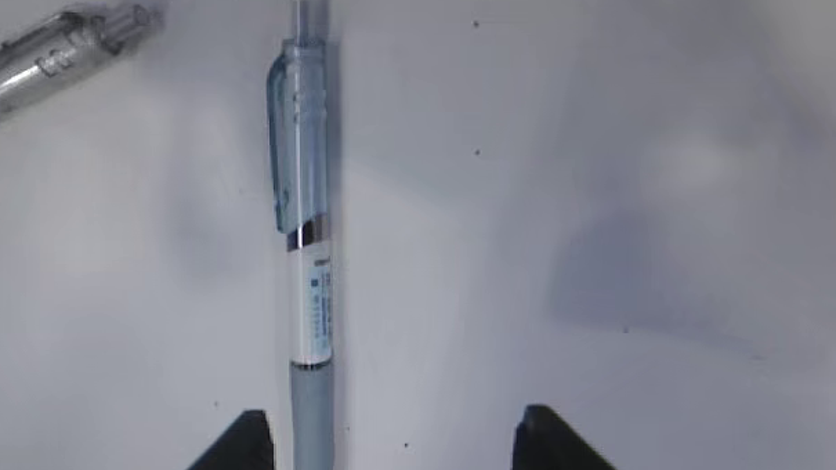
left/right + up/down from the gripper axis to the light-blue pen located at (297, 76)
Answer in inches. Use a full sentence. In the gripper's frame, pointing the fingers straight at the light-blue pen located at (297, 76) calls for a shift of 0.8 in left and 2.0 in up.
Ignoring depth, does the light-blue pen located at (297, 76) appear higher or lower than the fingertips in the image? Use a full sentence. The light-blue pen located at (297, 76) is higher in the image.
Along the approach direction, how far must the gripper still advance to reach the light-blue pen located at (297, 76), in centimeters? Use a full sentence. The gripper's remaining advance to be level with the light-blue pen located at (297, 76) is 7.7 cm.
